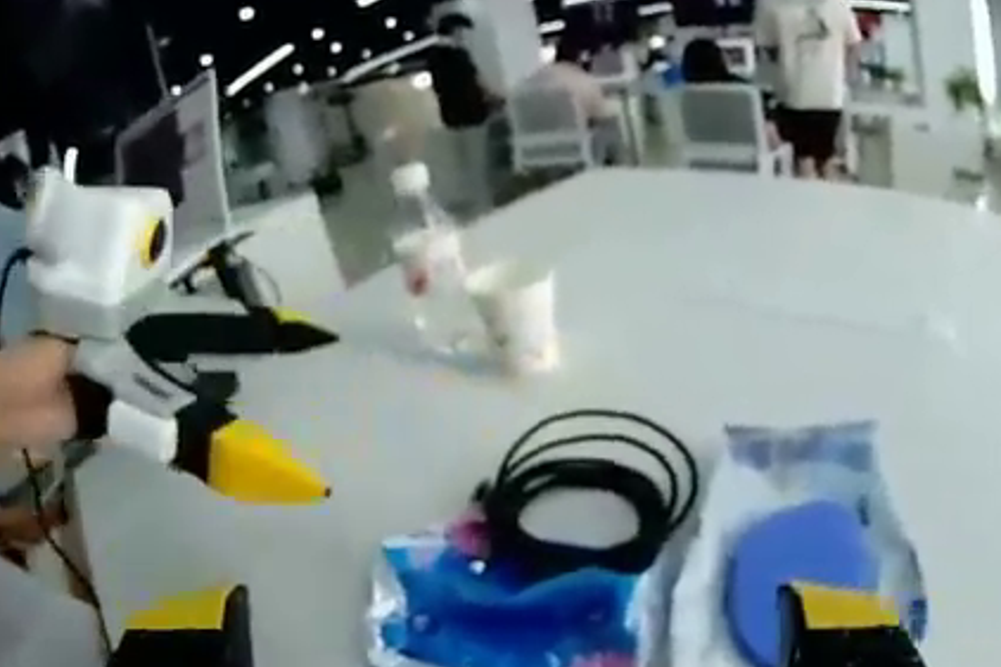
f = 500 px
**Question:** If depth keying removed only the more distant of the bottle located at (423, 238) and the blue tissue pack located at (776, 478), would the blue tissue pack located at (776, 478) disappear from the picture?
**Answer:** no

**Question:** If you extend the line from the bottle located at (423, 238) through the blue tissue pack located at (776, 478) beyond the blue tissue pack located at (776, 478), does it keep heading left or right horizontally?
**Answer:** right

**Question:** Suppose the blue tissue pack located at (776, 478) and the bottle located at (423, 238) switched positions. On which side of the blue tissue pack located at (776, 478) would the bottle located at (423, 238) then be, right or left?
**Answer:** right

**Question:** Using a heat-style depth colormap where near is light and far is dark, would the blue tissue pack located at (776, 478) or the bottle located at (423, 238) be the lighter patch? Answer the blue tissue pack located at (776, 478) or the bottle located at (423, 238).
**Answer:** the blue tissue pack

